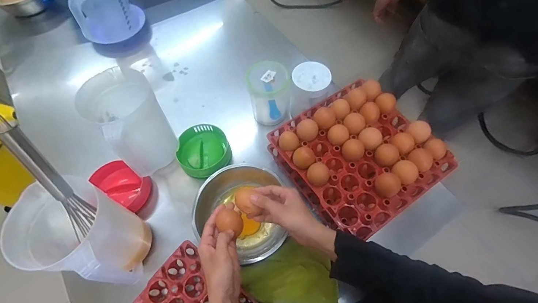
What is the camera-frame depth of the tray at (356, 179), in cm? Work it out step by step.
Edge pixels: (319, 103), (404, 211)
Real span across the view: about 29.6 cm
Span in pixels = sqrt((404 - 319)^2 + (211 - 103)^2) = 137 px
Focal length: about 270 px
Depth = focal length * real span / span in pixels = 270 * 29.6 / 137 = 58.3 cm
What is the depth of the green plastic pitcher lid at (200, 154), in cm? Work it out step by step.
Edge pixels: (175, 153), (232, 153)
Real span across the view: about 13.9 cm
Span in pixels = 232 - 175 = 57 px
Depth = focal length * real span / span in pixels = 270 * 13.9 / 57 = 65.8 cm
